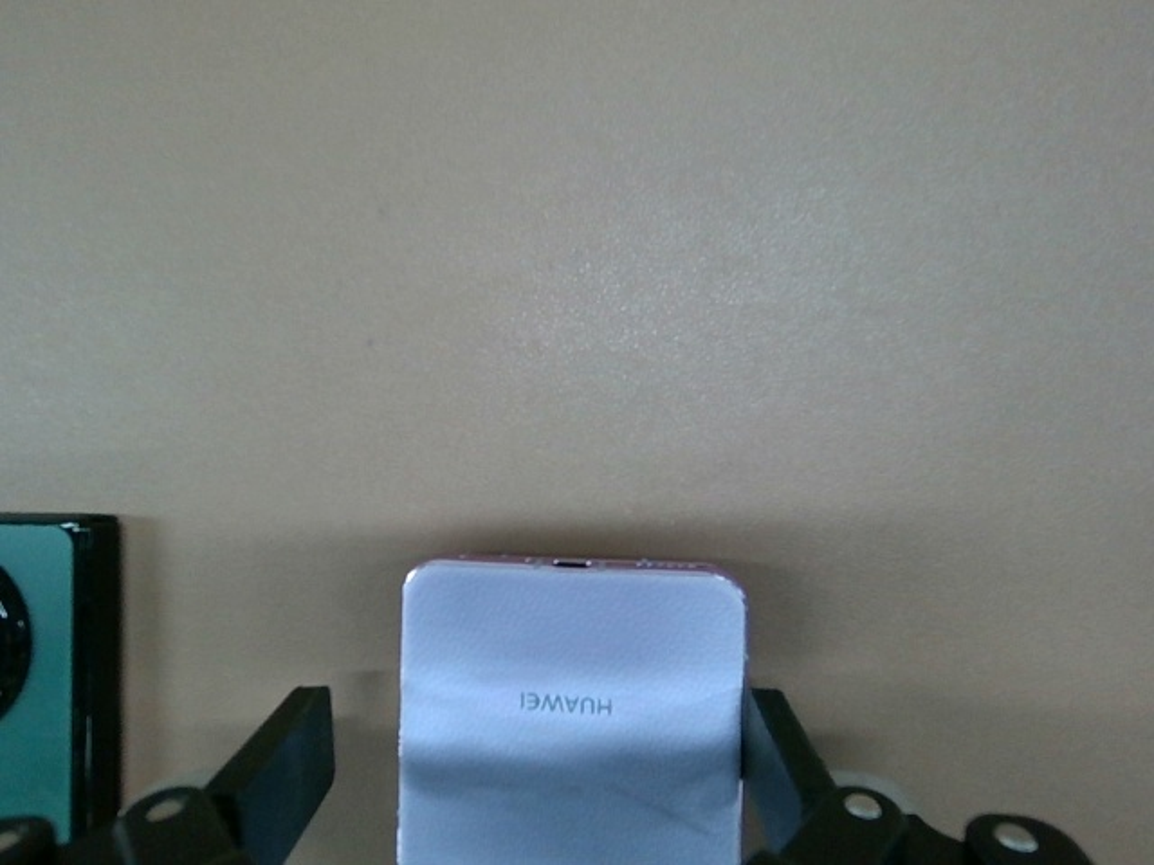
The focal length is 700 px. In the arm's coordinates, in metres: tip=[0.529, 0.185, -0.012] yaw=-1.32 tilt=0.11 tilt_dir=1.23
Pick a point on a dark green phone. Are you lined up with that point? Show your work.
Dark green phone: pixel (45, 676)
Where the gripper would land: (538, 704)
Error right in the image ≈ -0.113 m
Error up in the image ≈ 0.009 m
Image right, in the arm's axes = (cos(yaw), sin(yaw)) = (cos(-1.32), sin(-1.32)) = (0.248, -0.969)
Image up, in the arm's axes = (-sin(yaw), cos(yaw)) = (0.969, 0.248)
Move = error right × image right + error up × image up = -0.113 × (0.248, -0.969) + 0.009 × (0.969, 0.248) = (-0.019, 0.112) m
New position = tip + move = (0.529, 0.185) + (-0.019, 0.112) = (0.510, 0.297) m
Length of the move = √((-0.019)² + 0.112²) = 0.114 m
Lined up (within 0.02 m)? 0.114 ≥ 0.02, so no
